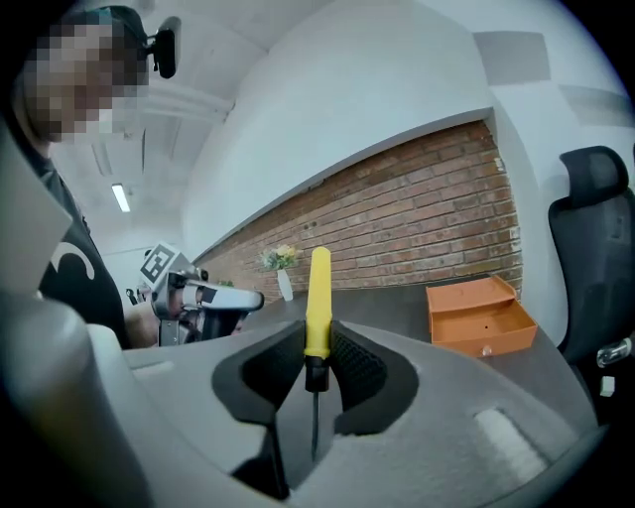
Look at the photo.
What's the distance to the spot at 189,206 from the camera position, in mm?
Somewhere near 2369 millimetres.

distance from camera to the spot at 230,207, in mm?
Roughly 1287 millimetres from the viewpoint.

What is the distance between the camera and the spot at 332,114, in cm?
The camera is 59.4 centimetres from the spot at 332,114.

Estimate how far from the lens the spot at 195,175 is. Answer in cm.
It's about 194.3 centimetres away.

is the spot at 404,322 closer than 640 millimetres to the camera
yes

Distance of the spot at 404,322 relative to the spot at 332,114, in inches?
Straight line: 37.4 inches.

